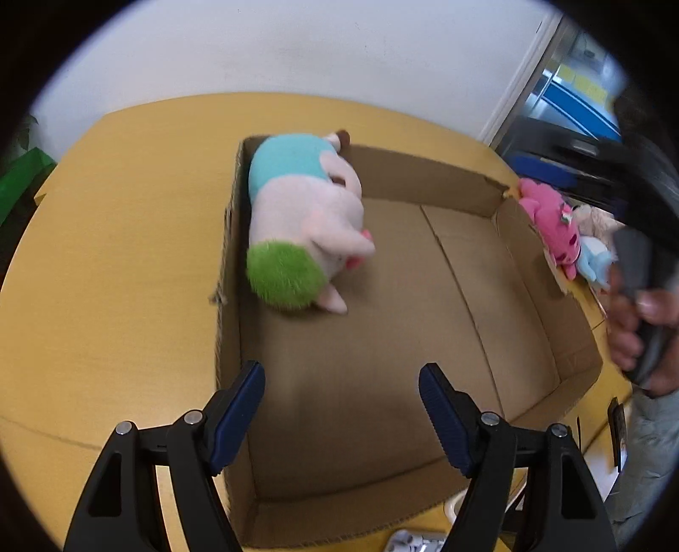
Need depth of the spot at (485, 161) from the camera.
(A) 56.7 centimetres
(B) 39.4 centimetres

(A) 56.7 centimetres

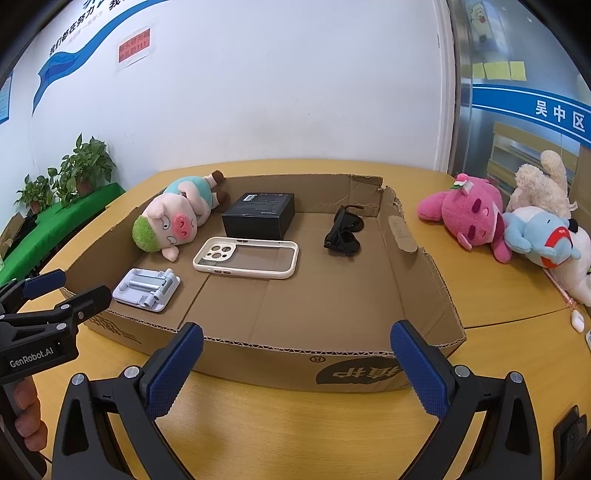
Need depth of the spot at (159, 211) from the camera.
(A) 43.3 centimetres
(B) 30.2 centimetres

(B) 30.2 centimetres

